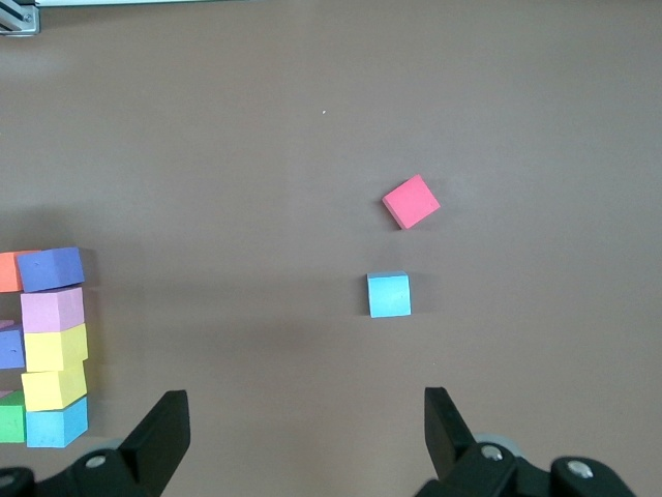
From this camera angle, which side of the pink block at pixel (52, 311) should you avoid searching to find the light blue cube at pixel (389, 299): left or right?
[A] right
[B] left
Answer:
[B]
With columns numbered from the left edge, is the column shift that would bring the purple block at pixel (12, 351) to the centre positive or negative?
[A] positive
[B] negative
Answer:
[A]
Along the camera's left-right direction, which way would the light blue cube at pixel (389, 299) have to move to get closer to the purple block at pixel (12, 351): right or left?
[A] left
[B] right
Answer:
[A]
